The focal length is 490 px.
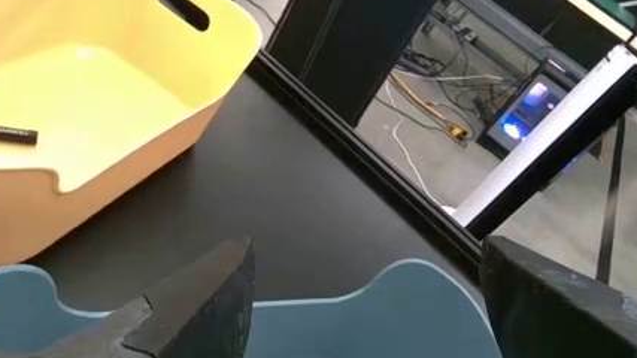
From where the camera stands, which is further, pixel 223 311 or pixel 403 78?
pixel 403 78

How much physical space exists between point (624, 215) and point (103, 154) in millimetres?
3129

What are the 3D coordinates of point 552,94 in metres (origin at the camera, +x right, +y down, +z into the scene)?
(1.260, -0.453, 2.592)

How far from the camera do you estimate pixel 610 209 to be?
2785 mm

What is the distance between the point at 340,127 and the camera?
58.1 centimetres

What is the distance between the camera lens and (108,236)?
360 mm

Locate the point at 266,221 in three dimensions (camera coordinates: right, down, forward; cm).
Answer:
(-4.7, 3.8, 44.1)

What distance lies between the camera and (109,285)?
33.5cm

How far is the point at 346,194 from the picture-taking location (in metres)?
0.518

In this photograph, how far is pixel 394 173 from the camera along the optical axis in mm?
563

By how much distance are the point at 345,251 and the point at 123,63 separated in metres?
0.295

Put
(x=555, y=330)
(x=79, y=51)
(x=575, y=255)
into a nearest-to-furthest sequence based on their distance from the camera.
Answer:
(x=555, y=330) < (x=79, y=51) < (x=575, y=255)

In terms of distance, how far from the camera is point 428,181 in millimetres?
2229

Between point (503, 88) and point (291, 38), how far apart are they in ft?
6.443

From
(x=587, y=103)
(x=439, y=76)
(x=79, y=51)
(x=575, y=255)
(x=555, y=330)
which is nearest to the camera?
(x=555, y=330)

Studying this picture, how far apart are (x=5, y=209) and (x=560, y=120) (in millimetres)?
1270

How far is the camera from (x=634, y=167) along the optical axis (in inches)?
136.02

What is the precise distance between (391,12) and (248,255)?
4.775 feet

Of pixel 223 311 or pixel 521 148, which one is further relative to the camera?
pixel 521 148

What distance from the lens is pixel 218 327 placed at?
0.269 feet

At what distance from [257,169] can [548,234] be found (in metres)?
2.155

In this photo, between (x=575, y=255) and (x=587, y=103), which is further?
(x=575, y=255)

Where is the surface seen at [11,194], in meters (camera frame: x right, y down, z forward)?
(-0.161, 0.008, 0.252)
